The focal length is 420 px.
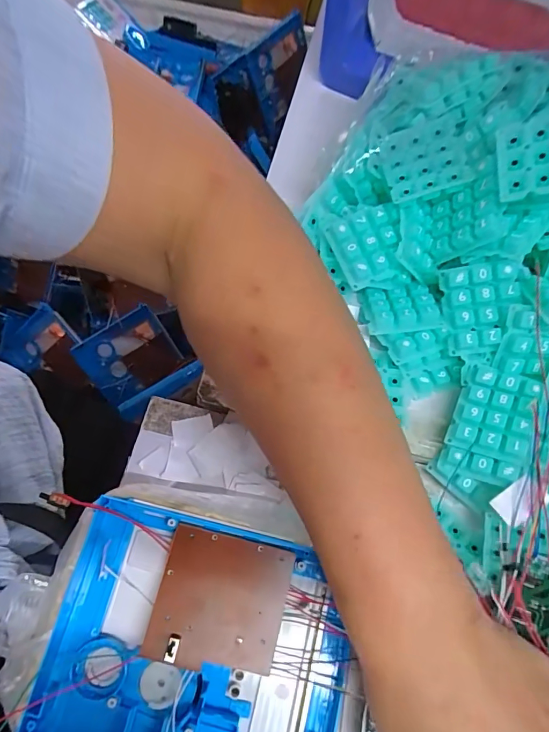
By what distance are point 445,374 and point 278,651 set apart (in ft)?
0.696

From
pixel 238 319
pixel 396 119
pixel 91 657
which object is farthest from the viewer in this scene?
pixel 396 119

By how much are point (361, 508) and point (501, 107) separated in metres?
0.293

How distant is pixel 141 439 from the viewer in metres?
0.299

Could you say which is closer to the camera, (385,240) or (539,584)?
(539,584)

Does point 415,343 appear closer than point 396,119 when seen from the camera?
Yes

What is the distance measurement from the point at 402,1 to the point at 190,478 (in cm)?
44.3

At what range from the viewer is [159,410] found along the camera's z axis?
30.8 centimetres

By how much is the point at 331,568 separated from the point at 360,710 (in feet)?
0.497

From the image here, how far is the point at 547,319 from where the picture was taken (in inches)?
10.48

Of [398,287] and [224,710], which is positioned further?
[398,287]

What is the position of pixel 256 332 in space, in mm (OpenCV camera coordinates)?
(-8, -12, 183)

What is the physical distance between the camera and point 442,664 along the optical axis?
144 millimetres

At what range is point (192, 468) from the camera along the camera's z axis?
0.946ft

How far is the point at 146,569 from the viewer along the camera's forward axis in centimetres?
24.1

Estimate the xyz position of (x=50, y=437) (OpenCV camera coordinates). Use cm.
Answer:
(-19.5, 6.5, 35.9)

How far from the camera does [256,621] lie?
0.218 m

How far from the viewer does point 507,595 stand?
22.2 centimetres

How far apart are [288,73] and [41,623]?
0.971 m

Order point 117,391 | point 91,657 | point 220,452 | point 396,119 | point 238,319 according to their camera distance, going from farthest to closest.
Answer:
point 117,391 > point 396,119 > point 220,452 > point 91,657 > point 238,319

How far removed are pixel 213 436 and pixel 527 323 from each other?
216 mm

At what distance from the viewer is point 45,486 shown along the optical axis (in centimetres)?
32.6

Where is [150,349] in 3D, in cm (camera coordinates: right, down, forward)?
(-19.1, -1.9, 65.8)
